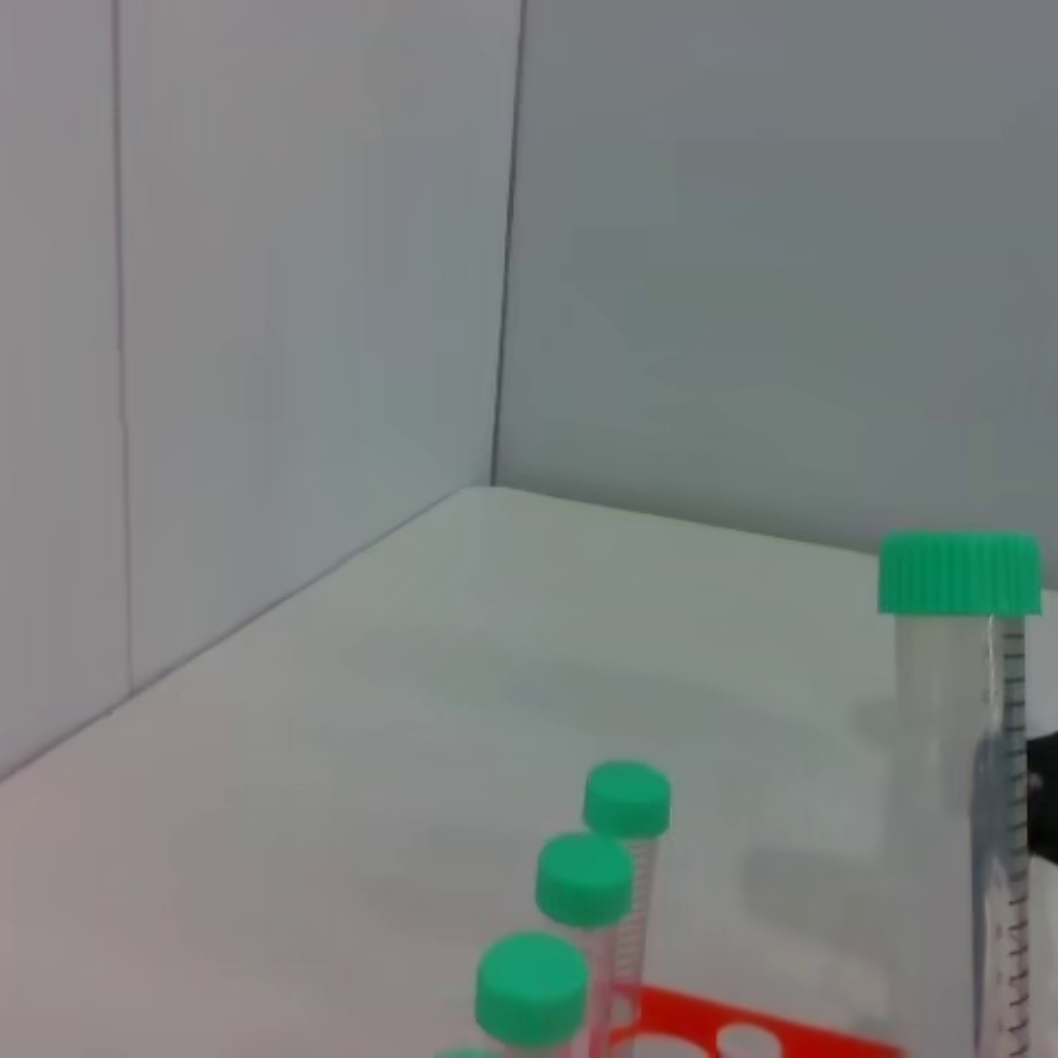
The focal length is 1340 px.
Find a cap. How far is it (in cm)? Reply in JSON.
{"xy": [585, 869], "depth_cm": 28.4}
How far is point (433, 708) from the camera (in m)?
0.594
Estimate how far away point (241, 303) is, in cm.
59.0
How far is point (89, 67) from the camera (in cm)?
47.0
